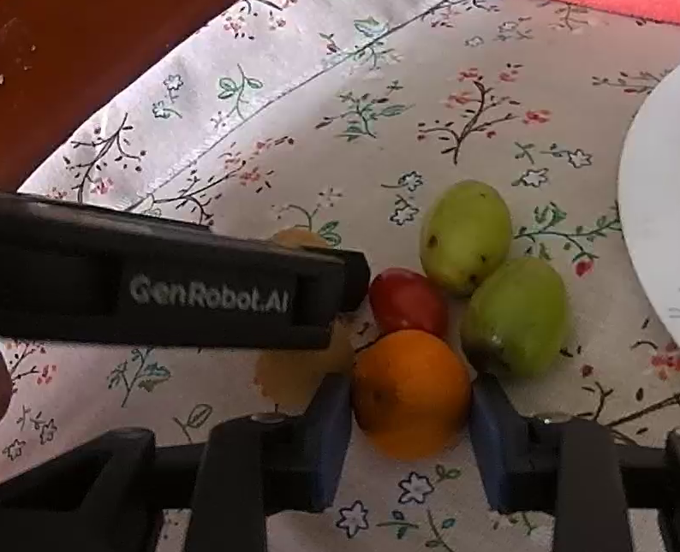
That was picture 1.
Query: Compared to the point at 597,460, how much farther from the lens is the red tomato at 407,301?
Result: 10.3 cm
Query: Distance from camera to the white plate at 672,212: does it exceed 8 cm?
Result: yes
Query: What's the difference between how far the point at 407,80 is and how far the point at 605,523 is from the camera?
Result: 22.0 cm
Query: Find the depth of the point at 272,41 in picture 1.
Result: 31.7 cm
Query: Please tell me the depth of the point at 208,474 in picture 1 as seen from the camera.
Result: 8.0 cm
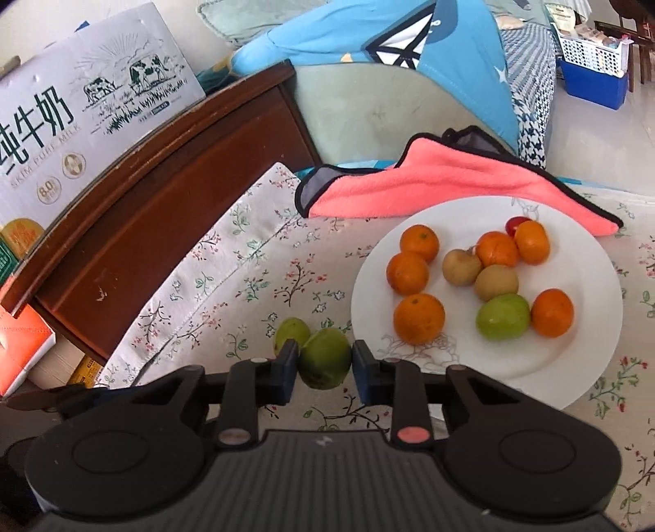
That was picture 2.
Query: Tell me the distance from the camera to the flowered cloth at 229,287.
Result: 33.1 cm
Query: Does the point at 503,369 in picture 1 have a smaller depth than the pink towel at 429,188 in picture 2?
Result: yes
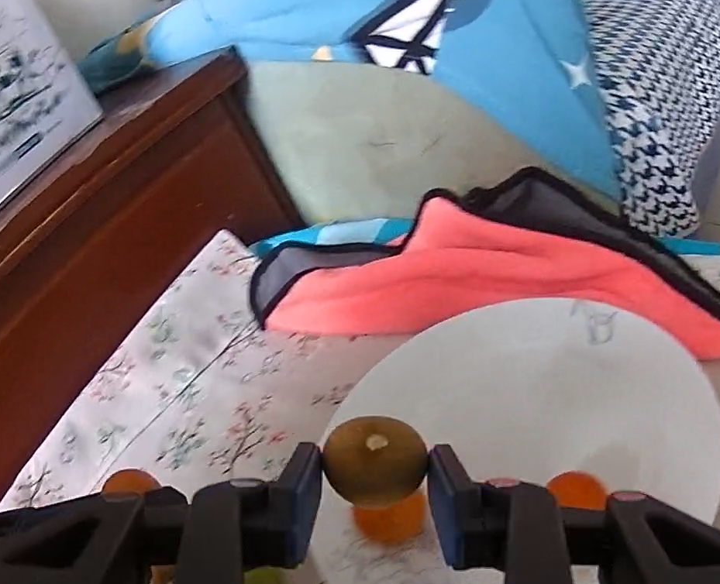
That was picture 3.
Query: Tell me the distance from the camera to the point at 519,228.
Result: 34.3 cm
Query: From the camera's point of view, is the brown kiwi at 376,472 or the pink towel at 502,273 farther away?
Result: the pink towel
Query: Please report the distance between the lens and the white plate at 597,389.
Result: 27.3 cm
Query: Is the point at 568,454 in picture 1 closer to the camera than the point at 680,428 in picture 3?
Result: yes
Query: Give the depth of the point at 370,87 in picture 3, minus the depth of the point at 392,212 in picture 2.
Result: 11.6 cm
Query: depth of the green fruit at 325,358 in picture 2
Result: 12.2 cm
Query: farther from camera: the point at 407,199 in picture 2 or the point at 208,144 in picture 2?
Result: the point at 208,144 in picture 2
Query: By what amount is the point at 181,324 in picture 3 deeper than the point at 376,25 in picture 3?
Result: 7.9 cm
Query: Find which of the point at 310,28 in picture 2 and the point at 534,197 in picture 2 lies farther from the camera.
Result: the point at 310,28 in picture 2
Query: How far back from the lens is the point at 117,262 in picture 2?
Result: 29.7 cm
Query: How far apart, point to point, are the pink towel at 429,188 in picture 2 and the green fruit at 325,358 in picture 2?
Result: 22.6 cm
